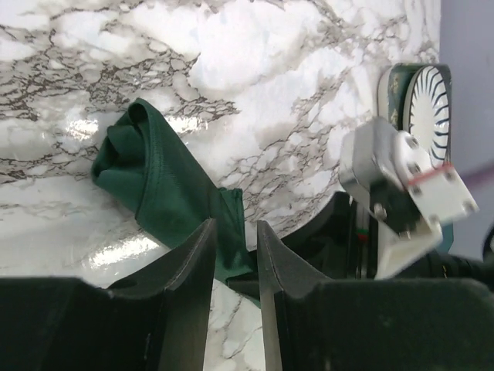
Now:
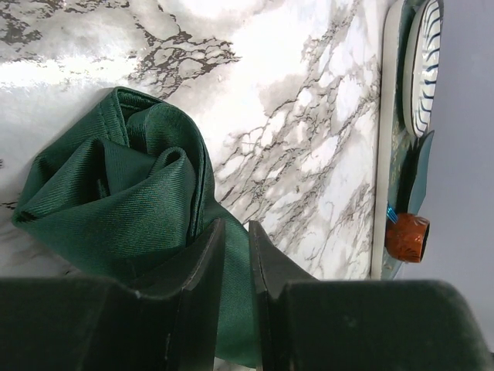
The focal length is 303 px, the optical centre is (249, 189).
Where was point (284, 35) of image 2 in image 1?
[275, 97]
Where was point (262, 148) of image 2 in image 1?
[257, 170]
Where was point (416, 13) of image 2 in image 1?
[412, 78]
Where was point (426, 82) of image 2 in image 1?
[437, 133]
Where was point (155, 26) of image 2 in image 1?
[185, 94]
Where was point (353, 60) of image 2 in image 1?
[345, 114]
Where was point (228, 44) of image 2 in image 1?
[232, 103]
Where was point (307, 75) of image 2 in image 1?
[297, 123]
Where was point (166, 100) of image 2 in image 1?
[189, 133]
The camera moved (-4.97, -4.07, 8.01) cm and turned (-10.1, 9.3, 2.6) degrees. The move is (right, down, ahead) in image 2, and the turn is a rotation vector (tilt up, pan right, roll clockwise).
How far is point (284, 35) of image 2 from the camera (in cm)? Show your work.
Same point in image 1: (275, 97)
Lens distortion: small
Without the rotation = (275, 97) rotated by (10.1, -9.3, -2.6) degrees = (220, 35)
Disparity in x = 220 - 284 = -64 px
Pixels from centre = 220 - 249 = -29 px
Depth = (focal length × move right - pixels from centre × move ahead) / disparity = (303 × (-4.97) - (-29) × 8.01) / (-64) = (-1505.91 - (-232.29)) / (-64) = -1273.62 / (-64) = 19.9 cm
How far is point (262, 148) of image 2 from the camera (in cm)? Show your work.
Same point in image 1: (257, 170)
Lens distortion: small
Without the rotation = (257, 170) rotated by (10.1, -9.3, -2.6) degrees = (205, 115)
Disparity in x = 205 - 262 = -57 px
Pixels from centre = 205 - 249 = -44 px
Depth = (focal length × move right - pixels from centre × move ahead) / disparity = (303 × (-4.97) - (-44) × 8.01) / (-57) = (-1505.91 - (-352.44)) / (-57) = -1153.47 / (-57) = 20.2 cm
